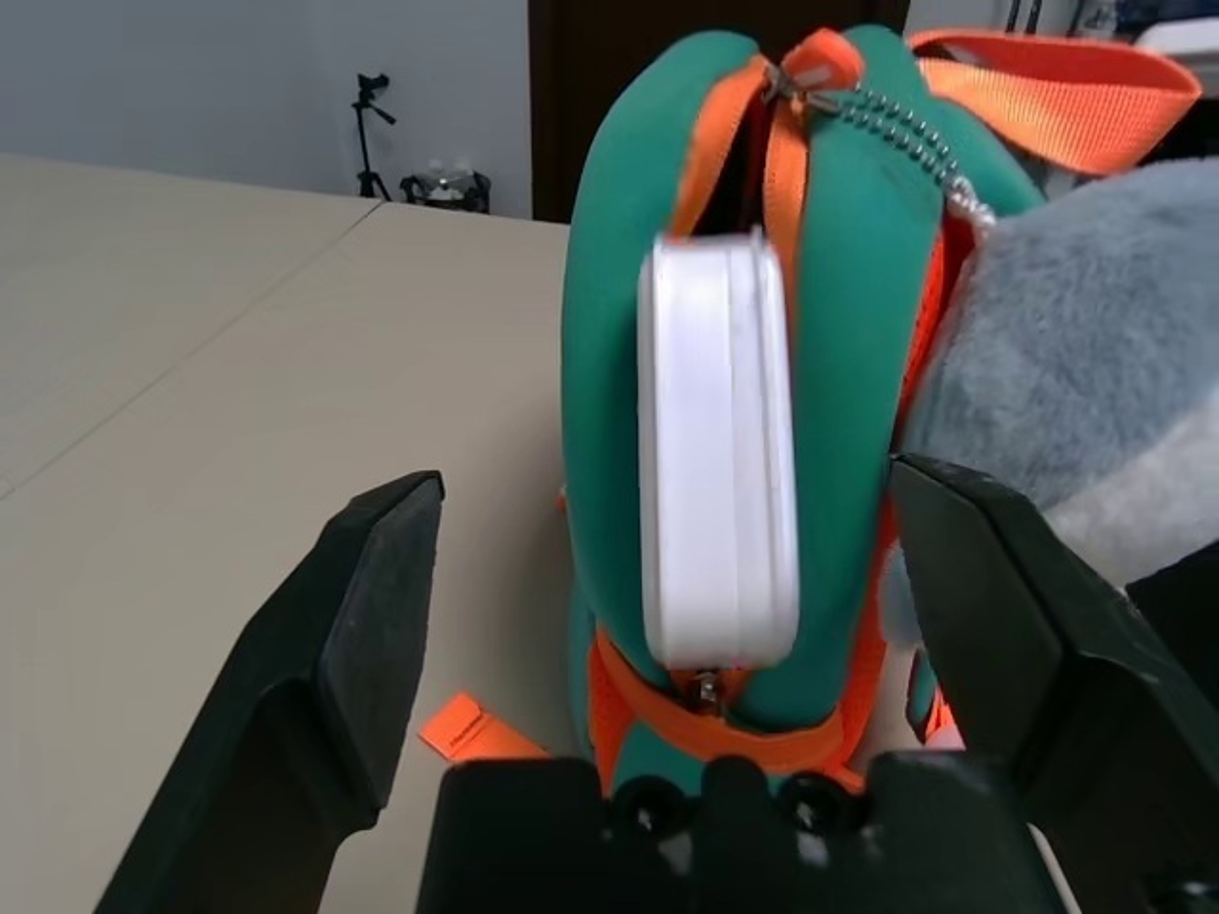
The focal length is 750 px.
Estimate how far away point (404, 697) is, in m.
0.098
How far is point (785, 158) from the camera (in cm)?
16.7
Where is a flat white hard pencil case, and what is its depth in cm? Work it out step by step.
Position in the image: (720, 450)
Edges: (711, 238), (722, 670)
Size in pixels = √((722 - 711)² + (670 - 238)²) = 432 px
True size ≈ 8.9 cm
Depth = focal length × true size / size in pixels = 750 × 8.9 / 432 = 15.5 cm
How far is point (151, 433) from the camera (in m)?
0.433
